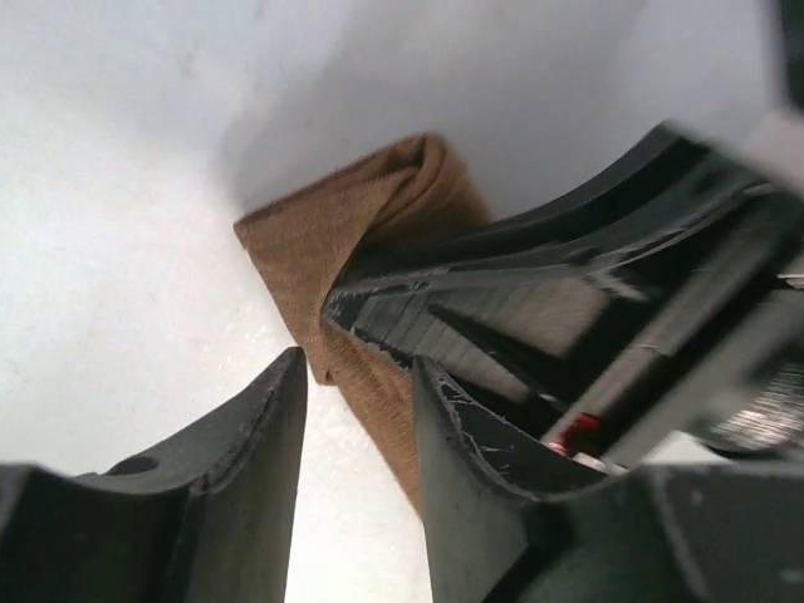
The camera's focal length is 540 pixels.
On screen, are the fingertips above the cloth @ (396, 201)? no
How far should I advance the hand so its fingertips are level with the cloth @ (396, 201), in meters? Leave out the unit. 0.057
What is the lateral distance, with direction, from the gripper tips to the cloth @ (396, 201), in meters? 0.013 right
